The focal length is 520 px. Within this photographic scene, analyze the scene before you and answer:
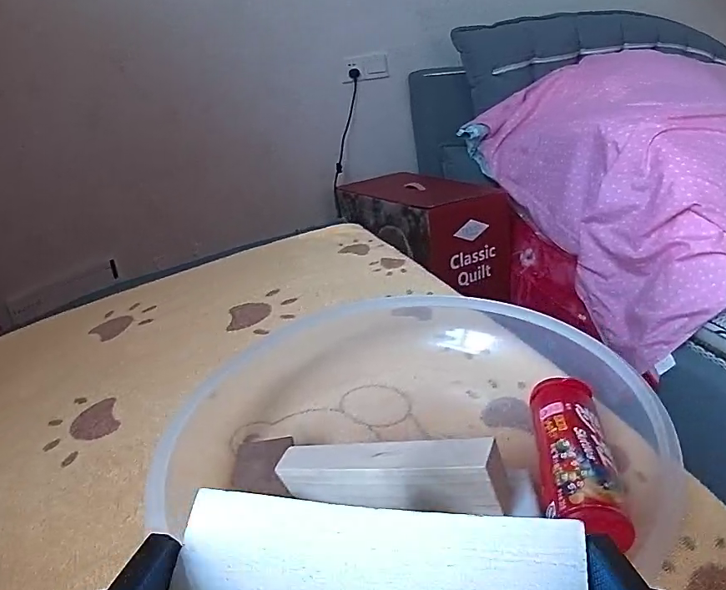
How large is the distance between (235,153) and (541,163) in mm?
910

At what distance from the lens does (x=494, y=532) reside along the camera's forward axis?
9.6cm

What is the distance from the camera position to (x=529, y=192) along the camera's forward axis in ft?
4.35

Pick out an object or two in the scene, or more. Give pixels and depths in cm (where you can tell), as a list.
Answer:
- long pale wooden block (384, 587): 9.0 cm
- small dark brown block (259, 462): 22.0 cm
- clear plastic bowl (179, 441)
- red cylindrical can (580, 466): 16.8 cm

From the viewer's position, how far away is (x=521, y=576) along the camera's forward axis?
89mm

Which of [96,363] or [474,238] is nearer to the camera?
[96,363]

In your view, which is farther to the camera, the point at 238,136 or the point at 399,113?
the point at 399,113

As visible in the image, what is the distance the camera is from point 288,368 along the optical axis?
29.1 cm

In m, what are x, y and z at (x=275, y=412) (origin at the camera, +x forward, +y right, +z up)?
(0.273, -0.048, -0.063)

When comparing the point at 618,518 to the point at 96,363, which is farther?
the point at 96,363

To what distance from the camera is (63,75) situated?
1.27 meters

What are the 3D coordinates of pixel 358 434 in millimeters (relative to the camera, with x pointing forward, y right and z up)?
(250, -2, -69)

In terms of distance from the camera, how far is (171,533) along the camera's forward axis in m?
0.17

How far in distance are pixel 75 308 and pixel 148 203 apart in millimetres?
1150

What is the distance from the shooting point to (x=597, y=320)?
1128 mm

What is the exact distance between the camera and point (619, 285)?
105.3cm

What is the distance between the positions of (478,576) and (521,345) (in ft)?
0.69

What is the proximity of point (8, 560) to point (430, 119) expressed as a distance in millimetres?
1723
